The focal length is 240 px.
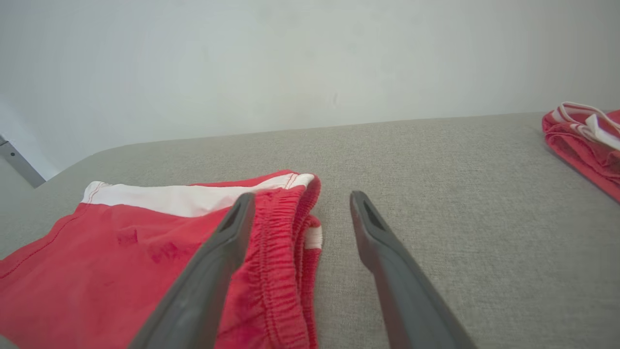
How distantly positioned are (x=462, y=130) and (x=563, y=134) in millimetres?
100

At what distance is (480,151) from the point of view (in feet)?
0.848

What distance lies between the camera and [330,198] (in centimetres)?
23.4

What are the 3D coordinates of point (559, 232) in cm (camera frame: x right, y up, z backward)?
(18.0, -2.8, -16.6)

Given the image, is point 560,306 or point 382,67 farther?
point 382,67

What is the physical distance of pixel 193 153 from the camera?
0.377 m

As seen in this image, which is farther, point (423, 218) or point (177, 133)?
point (177, 133)

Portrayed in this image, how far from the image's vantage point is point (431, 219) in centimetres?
19.4

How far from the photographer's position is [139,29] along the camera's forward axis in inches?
20.84

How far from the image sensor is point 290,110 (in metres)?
0.572

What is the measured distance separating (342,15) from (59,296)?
0.562 m

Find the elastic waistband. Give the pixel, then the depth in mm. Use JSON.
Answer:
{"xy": [286, 242], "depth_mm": 130}

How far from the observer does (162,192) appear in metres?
0.262

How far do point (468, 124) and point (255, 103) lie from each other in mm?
454

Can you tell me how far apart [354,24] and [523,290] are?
0.493 meters

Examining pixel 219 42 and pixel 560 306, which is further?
pixel 219 42

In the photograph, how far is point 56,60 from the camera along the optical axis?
0.599 m

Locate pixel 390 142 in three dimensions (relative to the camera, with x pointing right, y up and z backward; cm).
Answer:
(10.3, 6.6, -31.0)
